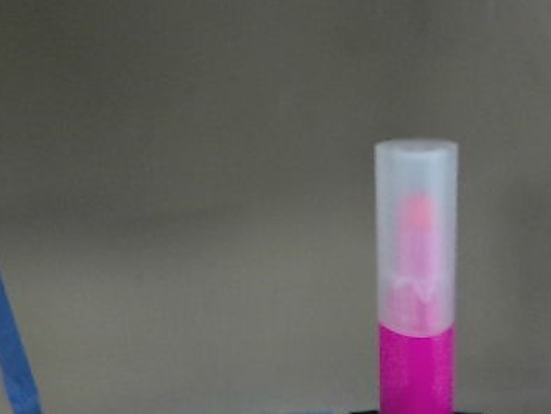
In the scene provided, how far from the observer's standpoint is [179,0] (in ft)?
0.682

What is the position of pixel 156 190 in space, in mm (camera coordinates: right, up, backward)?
(-36, 5, -226)

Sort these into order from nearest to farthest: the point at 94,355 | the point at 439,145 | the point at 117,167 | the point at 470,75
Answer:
the point at 439,145, the point at 470,75, the point at 117,167, the point at 94,355

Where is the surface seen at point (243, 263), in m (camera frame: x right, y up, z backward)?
(-0.010, -0.018, -0.229)

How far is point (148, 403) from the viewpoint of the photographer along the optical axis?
24.8cm

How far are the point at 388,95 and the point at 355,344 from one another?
81 millimetres

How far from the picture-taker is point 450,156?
14.0 centimetres

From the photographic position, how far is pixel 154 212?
22.8 cm

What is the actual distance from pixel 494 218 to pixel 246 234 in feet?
0.249

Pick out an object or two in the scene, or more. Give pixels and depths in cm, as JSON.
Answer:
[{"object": "pen", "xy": [414, 290], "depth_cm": 13.9}]

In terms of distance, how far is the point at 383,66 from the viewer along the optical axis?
204 mm

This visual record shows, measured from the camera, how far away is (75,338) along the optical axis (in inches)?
9.65

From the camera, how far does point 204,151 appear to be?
220 millimetres

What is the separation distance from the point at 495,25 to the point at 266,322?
115mm

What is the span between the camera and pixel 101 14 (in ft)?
0.698

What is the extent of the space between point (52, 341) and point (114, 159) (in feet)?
0.220

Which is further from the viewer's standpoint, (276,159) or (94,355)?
(94,355)

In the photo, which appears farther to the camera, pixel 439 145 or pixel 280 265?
pixel 280 265
